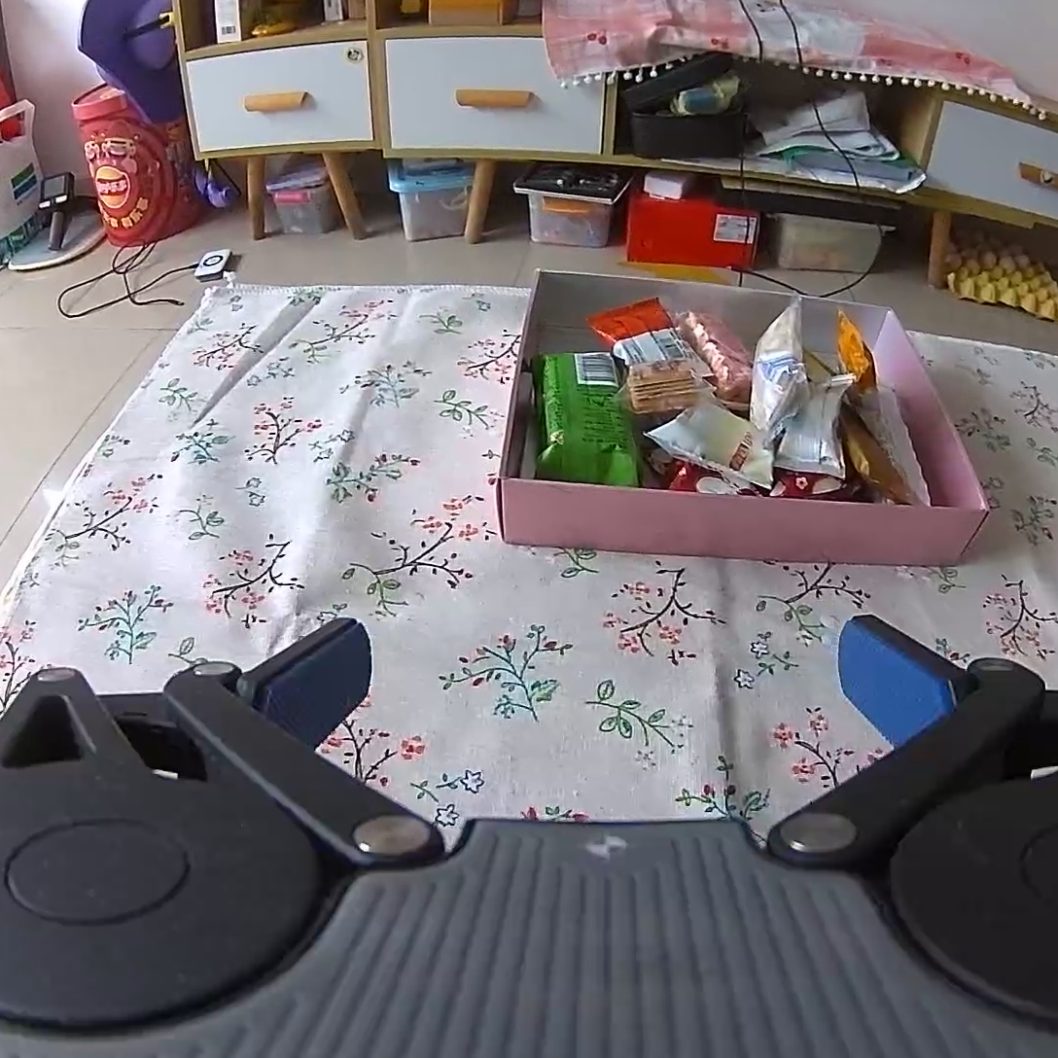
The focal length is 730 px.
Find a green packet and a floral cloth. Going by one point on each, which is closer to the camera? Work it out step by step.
Green packet: pixel (585, 428), depth ≈ 34.1 cm
Floral cloth: pixel (601, 28), depth ≈ 94.3 cm
Comparison: 34.1 < 94.3
Closer: green packet
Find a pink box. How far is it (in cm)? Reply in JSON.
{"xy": [563, 515], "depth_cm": 32.7}
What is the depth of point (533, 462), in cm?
36.1
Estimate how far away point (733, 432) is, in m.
0.352
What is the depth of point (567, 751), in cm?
26.9
